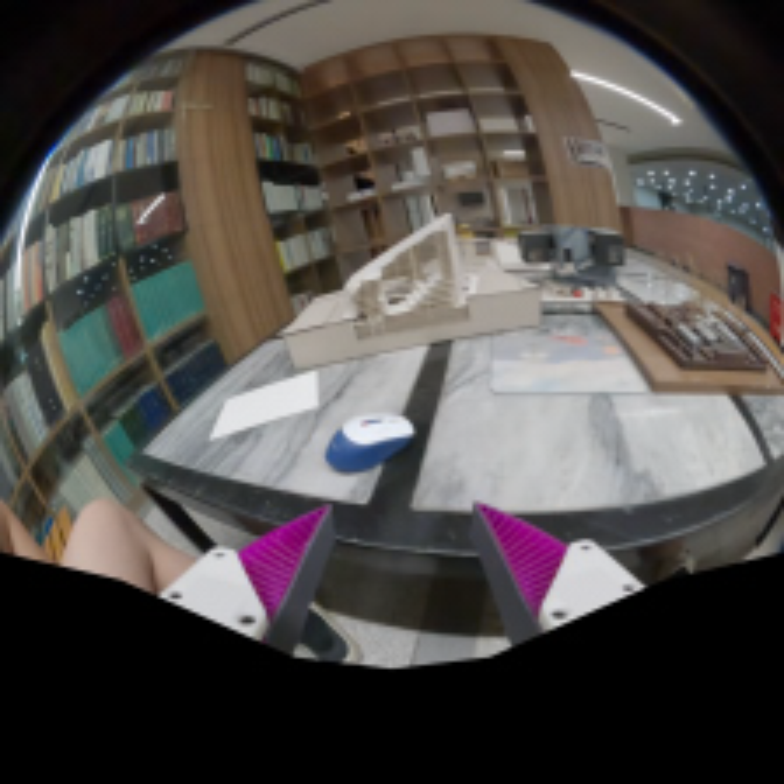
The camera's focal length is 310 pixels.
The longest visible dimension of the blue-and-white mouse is 0.11 metres.
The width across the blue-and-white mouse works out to 0.06 metres.
